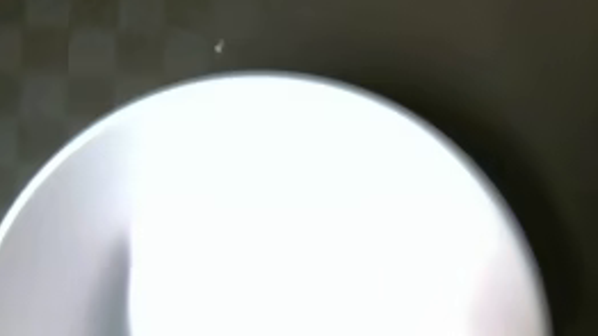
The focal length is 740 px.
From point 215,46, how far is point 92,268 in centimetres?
6.7

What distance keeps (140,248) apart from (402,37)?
0.293 feet

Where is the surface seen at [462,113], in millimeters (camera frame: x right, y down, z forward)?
(45, -15, 201)

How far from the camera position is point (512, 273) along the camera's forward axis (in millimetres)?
171

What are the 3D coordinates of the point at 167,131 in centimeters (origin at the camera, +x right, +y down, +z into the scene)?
(-3.0, -0.8, 17.6)

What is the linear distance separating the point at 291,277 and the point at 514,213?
6.3cm

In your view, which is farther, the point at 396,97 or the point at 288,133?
the point at 396,97

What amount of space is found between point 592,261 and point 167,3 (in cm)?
13.4

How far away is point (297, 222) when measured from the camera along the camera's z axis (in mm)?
189

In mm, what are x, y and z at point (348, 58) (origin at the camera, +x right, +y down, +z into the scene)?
(14, -29, 204)

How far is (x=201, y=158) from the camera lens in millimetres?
182

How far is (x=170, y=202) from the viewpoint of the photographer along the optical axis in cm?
18.8

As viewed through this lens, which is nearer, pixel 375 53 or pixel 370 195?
pixel 370 195

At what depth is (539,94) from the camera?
7.90 inches

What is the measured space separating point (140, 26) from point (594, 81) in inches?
4.89

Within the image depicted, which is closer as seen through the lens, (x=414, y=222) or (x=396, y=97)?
(x=414, y=222)

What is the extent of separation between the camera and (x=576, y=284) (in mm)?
194

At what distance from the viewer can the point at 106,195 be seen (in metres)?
0.18

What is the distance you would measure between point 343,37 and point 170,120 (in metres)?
0.06

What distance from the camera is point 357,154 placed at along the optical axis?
17.7cm

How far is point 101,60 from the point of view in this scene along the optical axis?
0.21m
